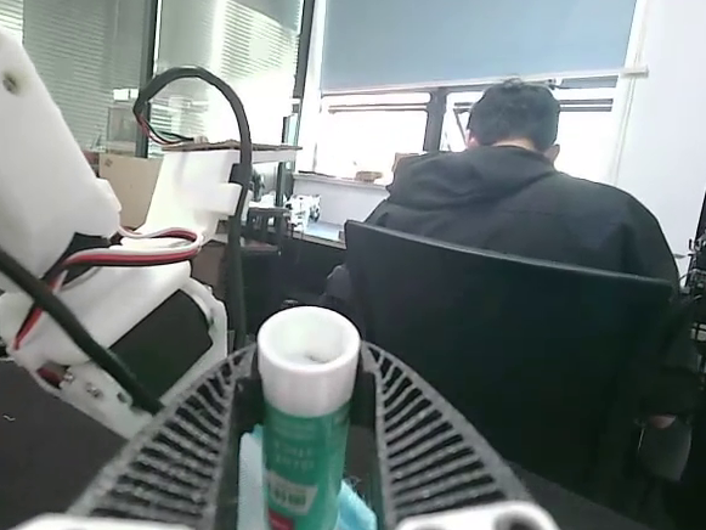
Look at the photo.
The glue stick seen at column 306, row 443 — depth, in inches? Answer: 4.7in.
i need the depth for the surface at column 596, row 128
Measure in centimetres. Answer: 230.7cm.
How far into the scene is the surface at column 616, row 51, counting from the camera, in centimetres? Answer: 221.0cm.
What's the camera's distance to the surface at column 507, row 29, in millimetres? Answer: 2504mm.
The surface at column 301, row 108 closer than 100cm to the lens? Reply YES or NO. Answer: NO.
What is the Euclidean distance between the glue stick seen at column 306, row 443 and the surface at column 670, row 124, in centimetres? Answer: 235.6cm.
